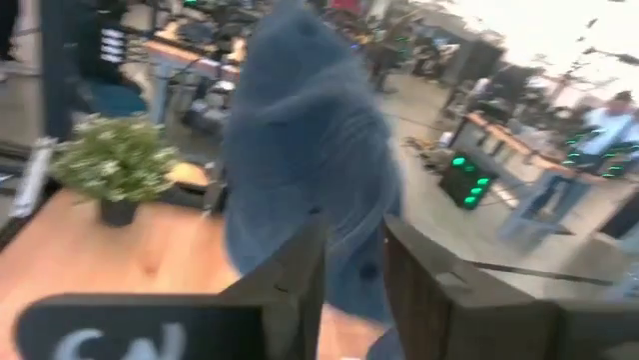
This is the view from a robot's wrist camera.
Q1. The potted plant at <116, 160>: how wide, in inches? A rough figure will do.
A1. Best guess: 7 inches.

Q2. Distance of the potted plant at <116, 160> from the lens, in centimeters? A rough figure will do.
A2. It's about 54 centimeters away.

